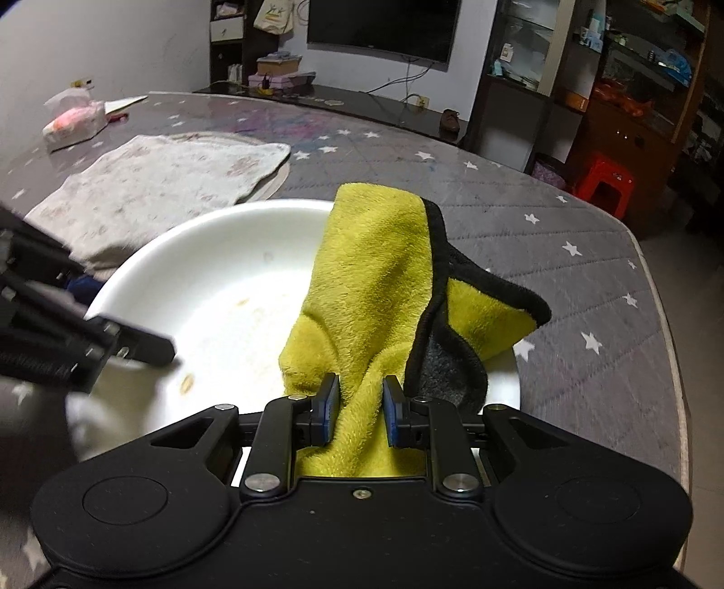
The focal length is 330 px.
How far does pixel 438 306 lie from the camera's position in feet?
0.464

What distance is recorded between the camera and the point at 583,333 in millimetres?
233

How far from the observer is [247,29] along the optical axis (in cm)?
175.0

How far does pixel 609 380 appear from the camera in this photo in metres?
0.202

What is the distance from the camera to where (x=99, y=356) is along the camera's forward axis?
10.3cm

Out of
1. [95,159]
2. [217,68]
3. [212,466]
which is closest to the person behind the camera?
[212,466]

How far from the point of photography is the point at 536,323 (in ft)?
0.423

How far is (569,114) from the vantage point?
153.0 centimetres

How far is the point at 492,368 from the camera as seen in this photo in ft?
0.478

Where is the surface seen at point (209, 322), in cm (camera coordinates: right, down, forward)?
(-9.3, 1.4, 19.5)

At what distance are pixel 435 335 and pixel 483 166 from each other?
1.290ft

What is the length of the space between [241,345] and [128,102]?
0.839m

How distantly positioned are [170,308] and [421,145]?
41.1 centimetres

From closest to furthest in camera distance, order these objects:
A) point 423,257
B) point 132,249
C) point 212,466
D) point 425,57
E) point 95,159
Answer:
point 212,466 < point 423,257 < point 132,249 < point 95,159 < point 425,57

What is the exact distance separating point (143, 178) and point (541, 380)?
0.449 metres

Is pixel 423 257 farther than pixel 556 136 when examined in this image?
No

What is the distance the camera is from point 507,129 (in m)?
1.773

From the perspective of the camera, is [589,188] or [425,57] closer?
[589,188]

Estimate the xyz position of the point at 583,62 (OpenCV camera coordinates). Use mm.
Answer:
(1278, -1363, 1261)

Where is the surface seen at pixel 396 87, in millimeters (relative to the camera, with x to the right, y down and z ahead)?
(248, -1471, 2013)

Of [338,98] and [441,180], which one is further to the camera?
[338,98]

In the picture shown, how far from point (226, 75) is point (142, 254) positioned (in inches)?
111.88

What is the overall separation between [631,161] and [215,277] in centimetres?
239.3
